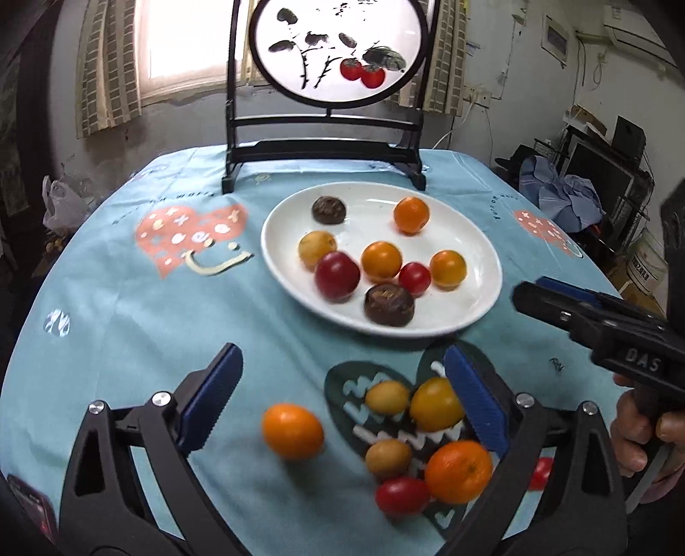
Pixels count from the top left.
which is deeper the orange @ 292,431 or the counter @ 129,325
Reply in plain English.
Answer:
Comparing how far the orange @ 292,431 and the counter @ 129,325 are from the camera, the farther is the counter.
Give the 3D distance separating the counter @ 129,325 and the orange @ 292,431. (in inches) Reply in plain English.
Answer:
A straight line from the counter @ 129,325 to the orange @ 292,431 would be 7.0 inches long.
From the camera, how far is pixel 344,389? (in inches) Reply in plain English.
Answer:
The distance between the lens and pixel 344,389 is 6.8 inches.
